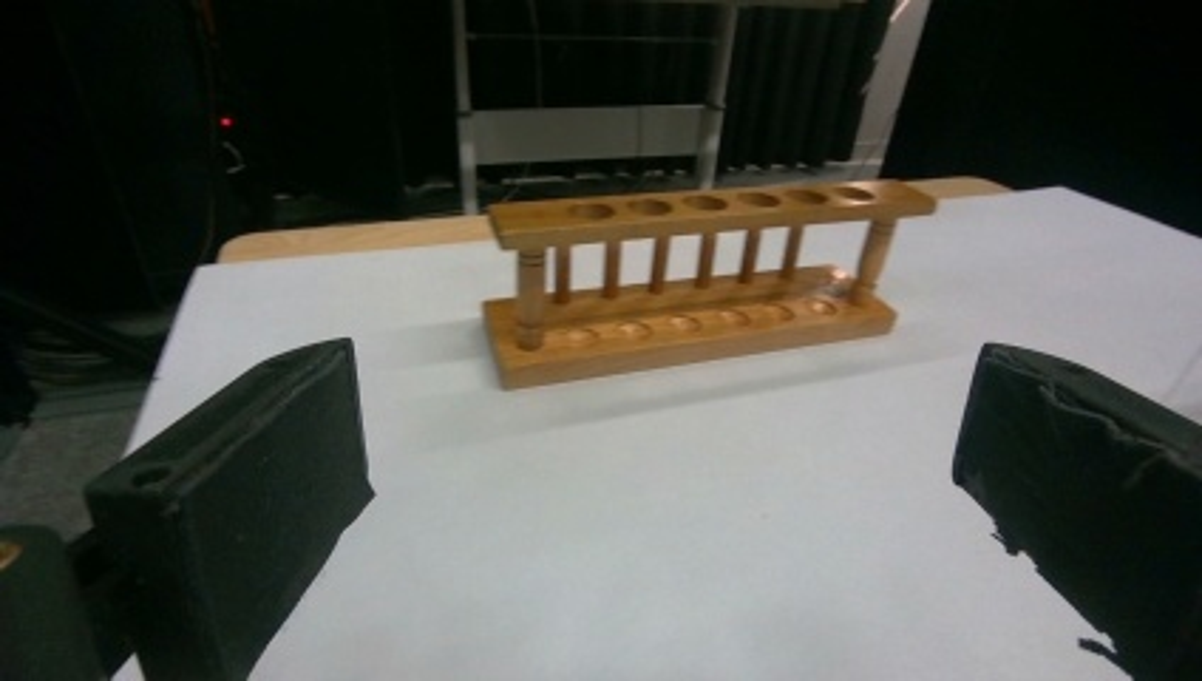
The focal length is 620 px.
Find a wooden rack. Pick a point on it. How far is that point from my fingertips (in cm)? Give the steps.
Where the fingertips would meet: at (653, 382), depth: about 11.4 cm
Wooden rack: at (568, 333), depth: about 33.5 cm
Ahead = object depth - fingertip depth = 33.5 - 11.4 = 22.1 cm
Right of the fingertips: about -2.7 cm
Down from the fingertips: about -1.2 cm
Distance = sqrt(ahead^2 + right^2 + down^2) = sqrt(22.1^2 + (-2.7)^2 + (-1.2)^2) = 22.3 cm
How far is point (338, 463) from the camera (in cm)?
8.1
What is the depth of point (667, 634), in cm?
20.7
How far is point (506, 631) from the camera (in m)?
0.205
